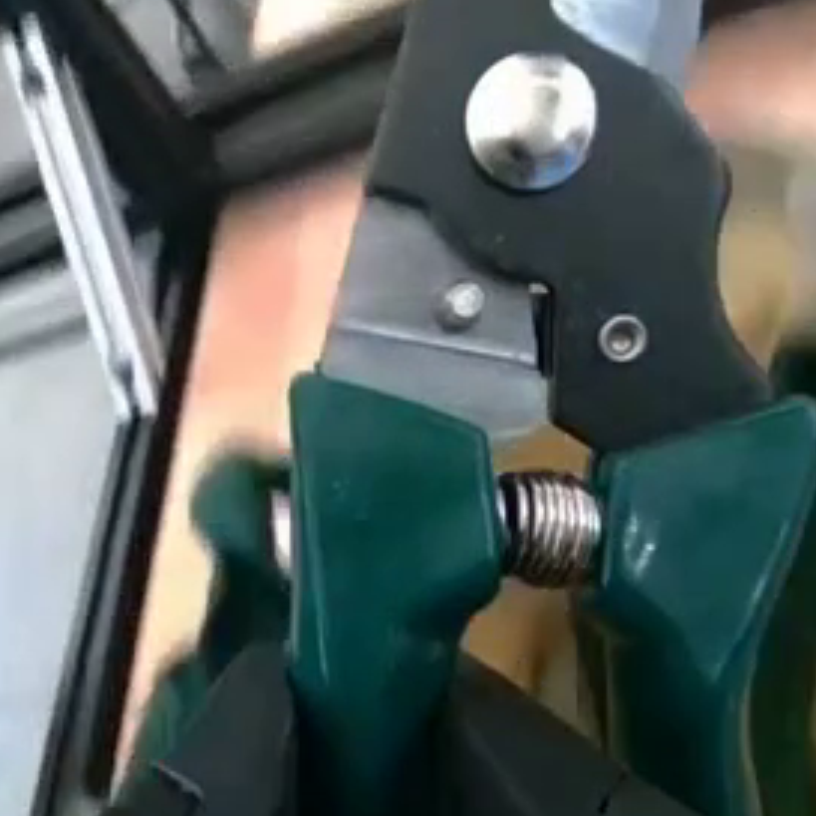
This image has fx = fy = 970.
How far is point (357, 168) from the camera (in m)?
0.404
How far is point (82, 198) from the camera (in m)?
0.383
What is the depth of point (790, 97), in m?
0.309
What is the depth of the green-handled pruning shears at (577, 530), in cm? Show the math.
Actual size: about 4.9 cm
Opposite edges: (294, 530), (793, 530)
Size in pixels = 793 - 294 = 499 px
Distance from the camera = focal length * actual size / size in pixels = 970 * 4.9 / 499 = 9.5 cm
